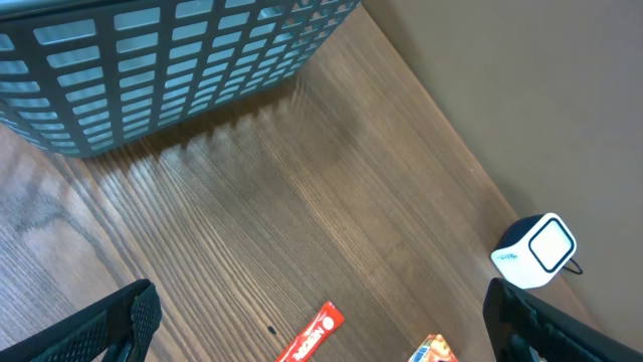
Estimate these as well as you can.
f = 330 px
1. Along the gripper's pointing direction, how far is the fingertip plane from the red packet at 327,322? Answer in a sentence.
For the fingertips to be even with the red packet at 327,322, the arm must advance 22.4 cm.
2. What move in the plane perpendicular to the gripper's axis makes the tool tip face the red packet at 327,322 head-on? Answer in a sentence.
Pointing the fingers straight at the red packet at 327,322 calls for a shift of 0.7 cm to the right and 27.3 cm down.
